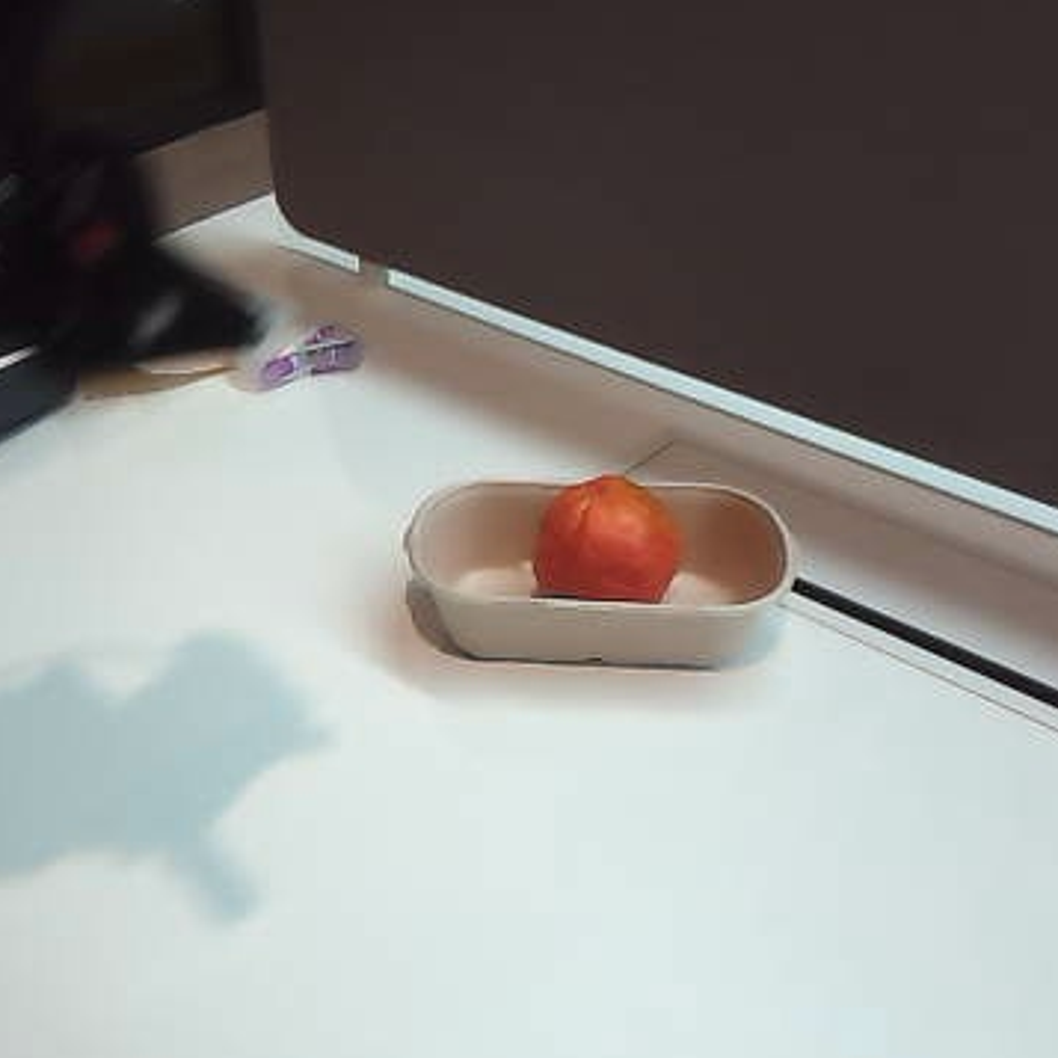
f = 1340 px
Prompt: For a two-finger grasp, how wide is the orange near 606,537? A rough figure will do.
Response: 7 cm

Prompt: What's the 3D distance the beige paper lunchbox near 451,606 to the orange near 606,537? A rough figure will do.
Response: 8 cm

